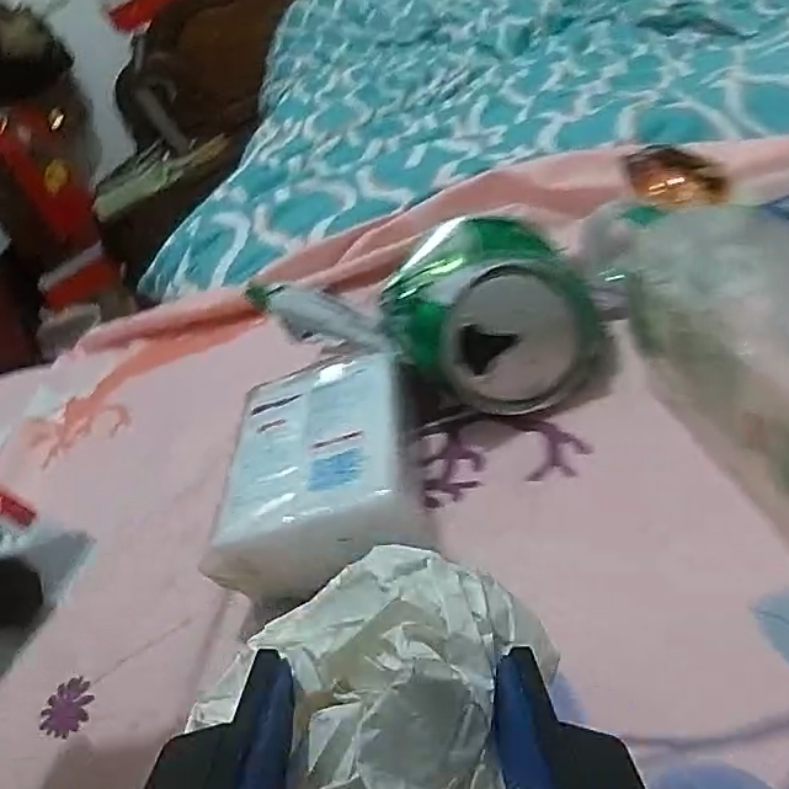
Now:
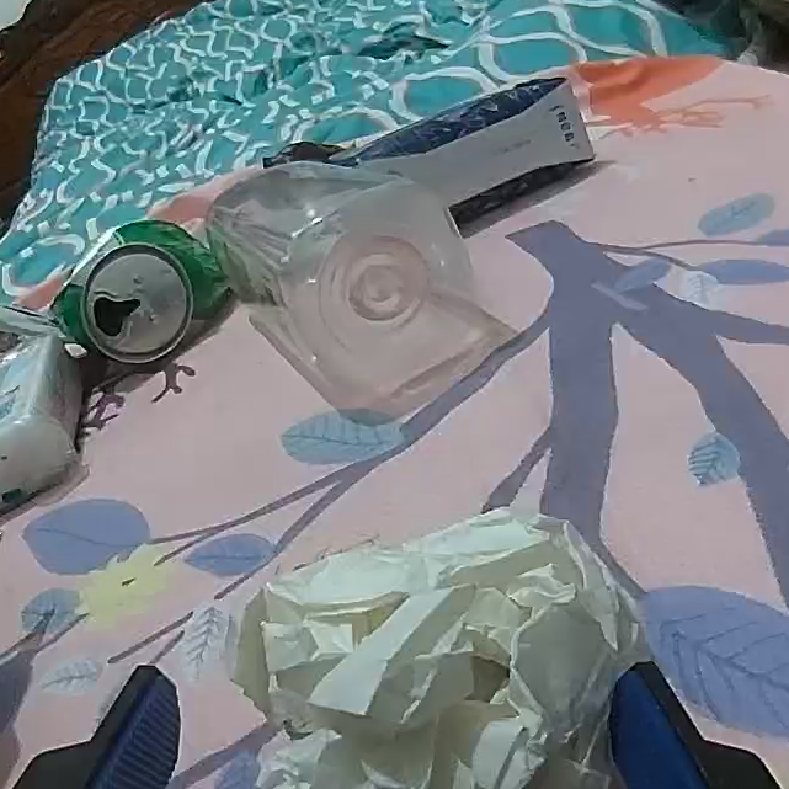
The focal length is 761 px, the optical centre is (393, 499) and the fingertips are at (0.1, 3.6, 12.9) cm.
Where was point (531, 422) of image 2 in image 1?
out of view
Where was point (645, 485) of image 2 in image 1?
out of view
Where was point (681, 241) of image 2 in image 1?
out of view
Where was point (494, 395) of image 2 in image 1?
out of view
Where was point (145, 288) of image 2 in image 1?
[527, 323]
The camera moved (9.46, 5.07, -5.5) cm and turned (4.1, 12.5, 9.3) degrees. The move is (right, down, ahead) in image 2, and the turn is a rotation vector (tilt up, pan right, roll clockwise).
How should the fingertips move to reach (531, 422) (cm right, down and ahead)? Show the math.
In image 1: out of view, so can't triangulate
Depth ≈ 20.6 cm
Right of the camera = (x - centre x) · depth / focal length = (531 - 393) · 20.6 / 761 = 3.7 cm
Down from the camera = (y - centre y) · depth / focal length = (422 - 499) · 20.6 / 761 = -2.1 cm
From the fingertips = (right, down, depth) - fingertips = (3.7, -2.1, 20.6) - (0.1, 3.6, 12.9) = (3.6, -5.7, 7.7) cm
Would the fingertips close on that exact spot? no
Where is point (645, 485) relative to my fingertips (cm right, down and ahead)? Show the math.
In image 1: out of view, so can't triangulate
Depth ≈ 17.3 cm
Right of the camera ≈ 6.0 cm
Down from the camera ≈ -0.3 cm
From the fingertips = (right, down, depth) - fingertips = (6.0, -0.3, 17.3) - (0.1, 3.6, 12.9) = (5.9, -3.9, 4.4) cm
Would the fingertips close on that exact spot? no
